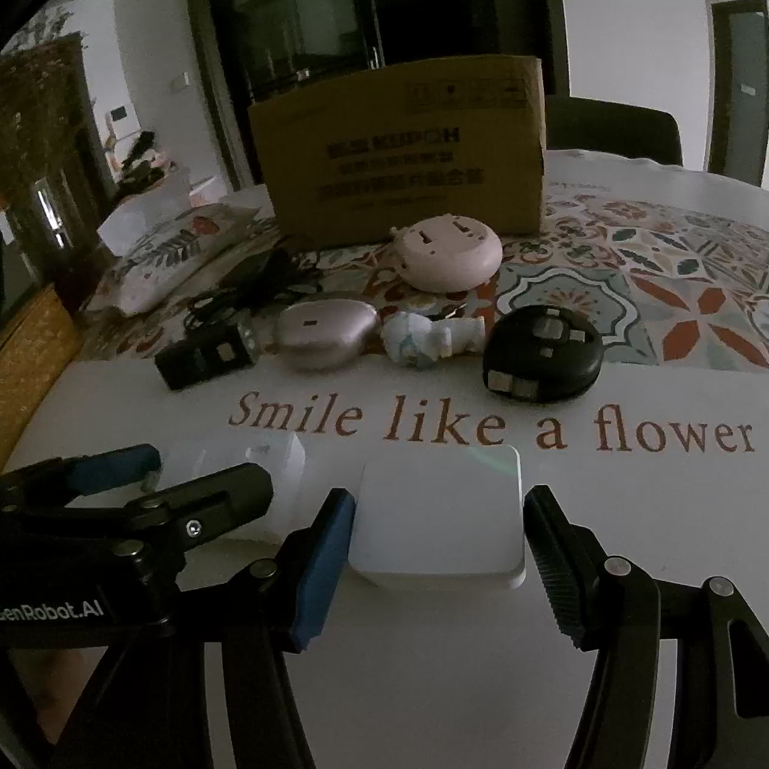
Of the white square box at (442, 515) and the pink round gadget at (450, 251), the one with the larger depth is the pink round gadget.
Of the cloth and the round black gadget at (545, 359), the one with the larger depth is the cloth.
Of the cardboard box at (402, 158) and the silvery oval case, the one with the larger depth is the cardboard box.
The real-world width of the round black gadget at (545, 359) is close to 5.2 centimetres.
